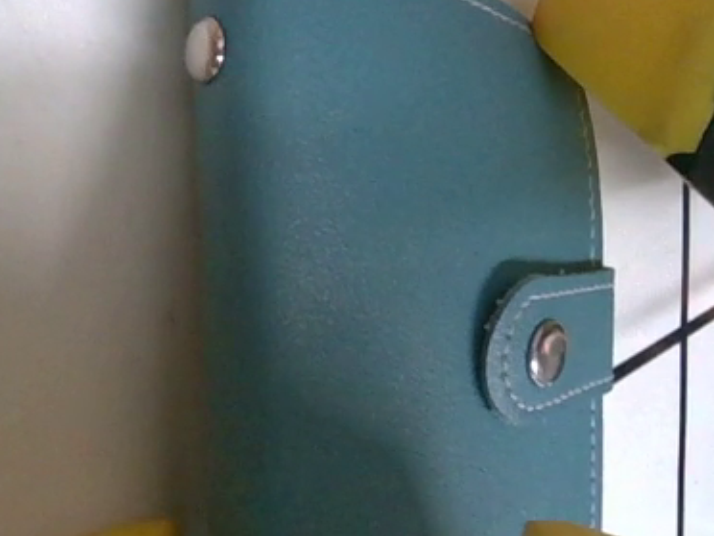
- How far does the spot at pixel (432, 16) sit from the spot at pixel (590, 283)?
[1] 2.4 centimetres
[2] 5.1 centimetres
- 2
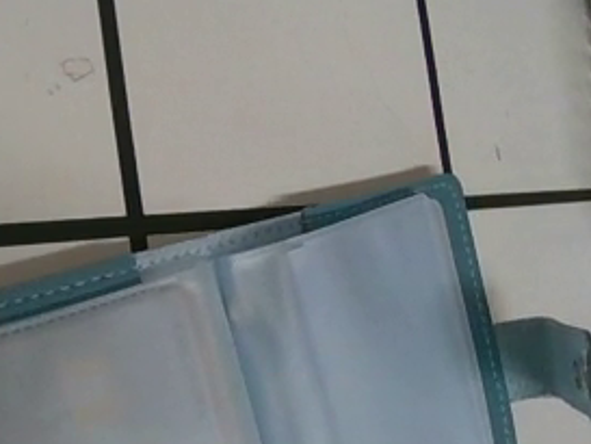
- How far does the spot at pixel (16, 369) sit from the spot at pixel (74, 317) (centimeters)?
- 1.4 centimetres.
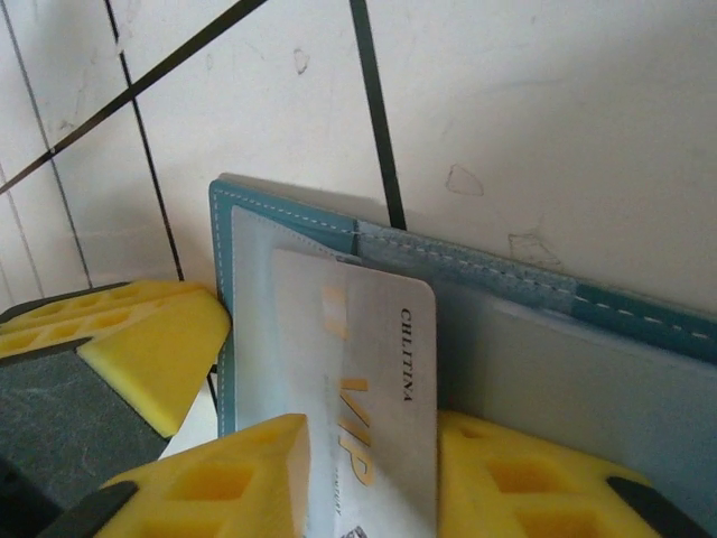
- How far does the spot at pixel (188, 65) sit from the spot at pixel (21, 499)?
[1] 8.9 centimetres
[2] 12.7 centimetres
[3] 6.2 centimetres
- 2
